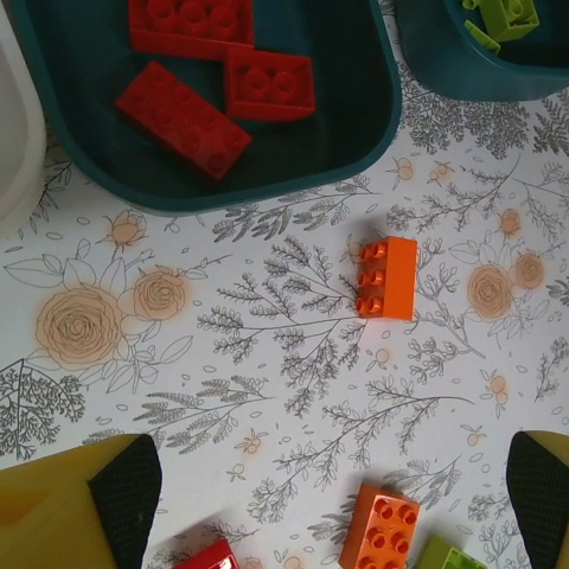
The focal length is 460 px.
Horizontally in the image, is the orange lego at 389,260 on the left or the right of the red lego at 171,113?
Right.
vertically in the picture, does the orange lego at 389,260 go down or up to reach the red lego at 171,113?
Up.
